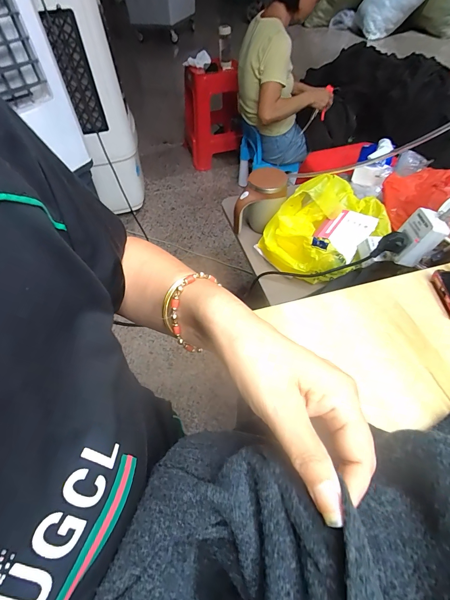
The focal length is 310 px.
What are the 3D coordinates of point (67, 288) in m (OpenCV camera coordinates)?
(-0.094, -0.007, 0.184)

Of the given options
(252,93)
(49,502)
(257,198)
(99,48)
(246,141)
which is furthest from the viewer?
(246,141)

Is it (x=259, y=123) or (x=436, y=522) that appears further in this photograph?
(x=259, y=123)

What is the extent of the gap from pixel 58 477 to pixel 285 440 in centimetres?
12.2

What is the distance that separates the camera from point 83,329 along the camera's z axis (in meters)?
0.194

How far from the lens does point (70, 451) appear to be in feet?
0.545

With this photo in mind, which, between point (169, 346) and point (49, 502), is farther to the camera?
point (169, 346)

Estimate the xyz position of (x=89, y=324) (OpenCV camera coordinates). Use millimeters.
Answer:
(-87, 15, 198)

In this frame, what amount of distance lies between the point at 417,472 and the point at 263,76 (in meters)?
1.396

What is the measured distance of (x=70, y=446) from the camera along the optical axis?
0.166 metres

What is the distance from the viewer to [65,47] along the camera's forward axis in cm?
106.2

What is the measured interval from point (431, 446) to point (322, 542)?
9.9cm

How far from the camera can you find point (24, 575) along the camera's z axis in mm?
150

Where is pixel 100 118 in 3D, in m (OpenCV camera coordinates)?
(-0.504, -0.735, 1.247)

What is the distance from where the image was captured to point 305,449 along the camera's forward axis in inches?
6.68

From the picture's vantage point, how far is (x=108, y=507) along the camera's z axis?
0.585 ft

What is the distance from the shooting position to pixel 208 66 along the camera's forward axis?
1702mm

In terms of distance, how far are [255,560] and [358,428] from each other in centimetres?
9.9

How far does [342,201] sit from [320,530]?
65.8 cm

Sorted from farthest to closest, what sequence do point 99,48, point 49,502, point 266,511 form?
point 99,48 > point 266,511 > point 49,502

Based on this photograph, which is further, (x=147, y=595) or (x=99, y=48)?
(x=99, y=48)

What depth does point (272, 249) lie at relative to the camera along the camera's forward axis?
65.9 centimetres

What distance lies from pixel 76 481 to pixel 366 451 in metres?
0.160
